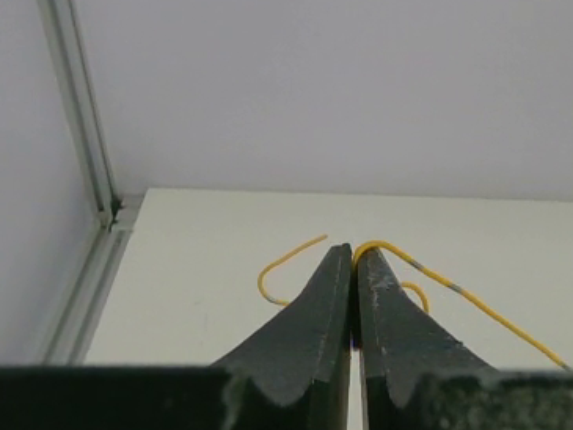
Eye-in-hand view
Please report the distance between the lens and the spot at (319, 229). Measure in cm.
82.8 centimetres
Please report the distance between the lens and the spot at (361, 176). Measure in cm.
86.6 centimetres
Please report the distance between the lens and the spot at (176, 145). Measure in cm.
85.4 centimetres
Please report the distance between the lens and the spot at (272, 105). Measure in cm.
80.3 centimetres
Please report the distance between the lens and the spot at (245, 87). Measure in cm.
78.9 centimetres
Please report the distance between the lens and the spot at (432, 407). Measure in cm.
3.3 centimetres
